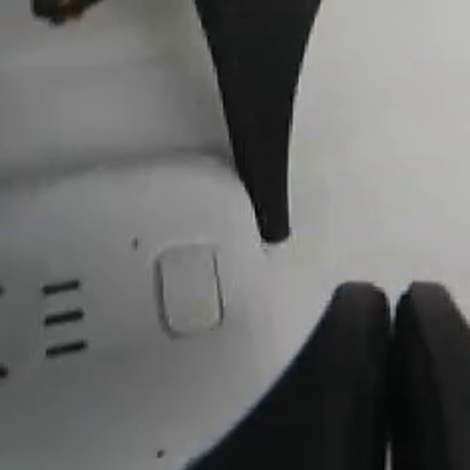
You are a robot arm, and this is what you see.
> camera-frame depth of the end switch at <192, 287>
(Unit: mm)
about 206mm
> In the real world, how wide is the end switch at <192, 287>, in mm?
about 13mm
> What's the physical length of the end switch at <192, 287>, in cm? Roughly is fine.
about 2cm
